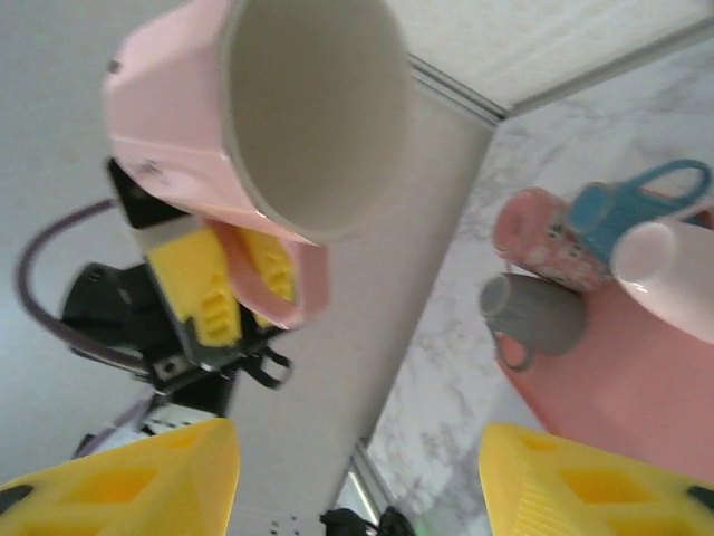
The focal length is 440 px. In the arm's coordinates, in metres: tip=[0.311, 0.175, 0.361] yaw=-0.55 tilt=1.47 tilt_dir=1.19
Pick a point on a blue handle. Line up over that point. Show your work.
Blue handle: at (636, 183)
Where the gripper would land: right of the image
Offset right in the image ≈ 0.048 m (as if seen from straight overhead; perspective puts the point's pixel left of the landing spot)
Offset up in the image ≈ 0.311 m
Image right, in the arm's axes = (cos(yaw), sin(yaw)) = (cos(-0.55), sin(-0.55)) = (0.853, -0.523)
Image up, in the arm's axes = (-sin(yaw), cos(yaw)) = (0.523, 0.853)
Move = offset right × image right + offset up × image up = 0.048 × (0.853, -0.523) + 0.311 × (0.523, 0.853) = (0.204, 0.240) m
Goal = tip + move = (0.311, 0.175) + (0.204, 0.240) = (0.515, 0.415) m
Length of the move = √(0.204² + 0.240²) = 0.315 m
Already lined up (within 0.02 m)? 0.315 ≥ 0.02, so no
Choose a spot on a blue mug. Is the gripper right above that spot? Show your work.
Blue mug: at (604, 211)
Where the gripper would land: right of the image
Offset right in the image ≈ 0.018 m (as if seen from straight overhead; perspective puts the point's pixel left of the landing spot)
Offset up in the image ≈ 0.290 m
Image right, in the arm's axes = (cos(yaw), sin(yaw)) = (cos(-0.55), sin(-0.55)) = (0.853, -0.523)
Image up, in the arm's axes = (-sin(yaw), cos(yaw)) = (0.523, 0.853)
Move = offset right × image right + offset up × image up = 0.018 × (0.853, -0.523) + 0.290 × (0.523, 0.853) = (0.167, 0.238) m
Goal = tip + move = (0.311, 0.175) + (0.167, 0.238) = (0.478, 0.413) m
Length of the move = √(0.167² + 0.238²) = 0.291 m
Lined up (within 0.02 m)? 0.291 ≥ 0.02, so no
